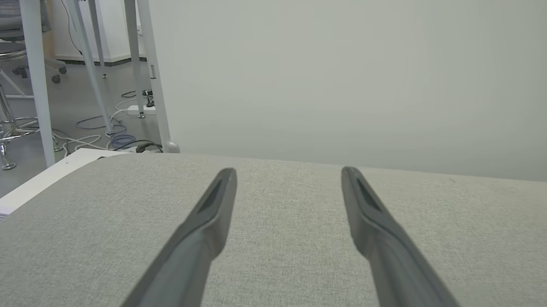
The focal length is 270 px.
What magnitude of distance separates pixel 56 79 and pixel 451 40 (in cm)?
296.3

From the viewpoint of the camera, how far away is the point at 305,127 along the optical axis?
676mm

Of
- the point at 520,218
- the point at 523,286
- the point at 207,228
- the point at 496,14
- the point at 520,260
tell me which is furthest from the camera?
the point at 496,14

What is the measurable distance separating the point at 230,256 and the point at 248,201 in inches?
3.56

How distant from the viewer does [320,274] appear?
0.828 feet

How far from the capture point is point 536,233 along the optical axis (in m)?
0.309

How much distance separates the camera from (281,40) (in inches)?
23.02

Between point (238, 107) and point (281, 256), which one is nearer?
point (281, 256)

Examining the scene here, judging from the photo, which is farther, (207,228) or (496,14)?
(496,14)

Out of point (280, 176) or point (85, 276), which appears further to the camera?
point (280, 176)

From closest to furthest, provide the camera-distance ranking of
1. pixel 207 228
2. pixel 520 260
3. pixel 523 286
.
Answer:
pixel 207 228 < pixel 523 286 < pixel 520 260

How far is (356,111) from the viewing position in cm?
63.2

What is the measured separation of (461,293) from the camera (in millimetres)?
236

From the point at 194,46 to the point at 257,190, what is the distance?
43.0 cm

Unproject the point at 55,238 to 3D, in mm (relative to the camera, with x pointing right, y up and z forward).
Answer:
(-245, -96, 293)

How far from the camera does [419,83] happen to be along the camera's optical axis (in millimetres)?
574

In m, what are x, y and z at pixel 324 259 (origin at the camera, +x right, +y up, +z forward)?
(0.052, -0.108, 0.269)

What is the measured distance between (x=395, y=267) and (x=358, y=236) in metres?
0.018

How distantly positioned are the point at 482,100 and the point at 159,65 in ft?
2.490

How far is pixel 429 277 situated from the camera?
62mm

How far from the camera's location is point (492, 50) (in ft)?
1.695

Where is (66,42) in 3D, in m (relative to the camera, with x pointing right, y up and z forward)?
(-2.169, 1.170, 2.763)

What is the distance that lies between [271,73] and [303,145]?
0.203 metres
